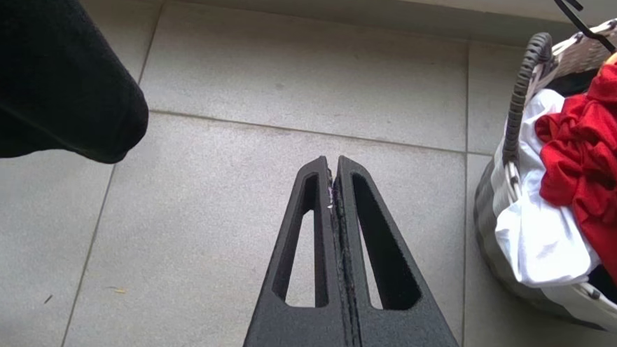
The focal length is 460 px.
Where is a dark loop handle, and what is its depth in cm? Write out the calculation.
Position in the image: (538, 54)
Edges: (503, 161), (546, 33)
Size in the image = sqrt((546 - 503)**2 + (161 - 33)**2) = 135 px
True size ~ 12.7 cm
Depth = focal length * true size / size in the image = 460 * 12.7 / 135 = 43.3 cm
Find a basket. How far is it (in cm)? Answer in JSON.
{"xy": [575, 301], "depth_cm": 47.1}
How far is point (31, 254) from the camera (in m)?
0.768
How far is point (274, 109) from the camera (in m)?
0.861
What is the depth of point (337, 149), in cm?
83.3
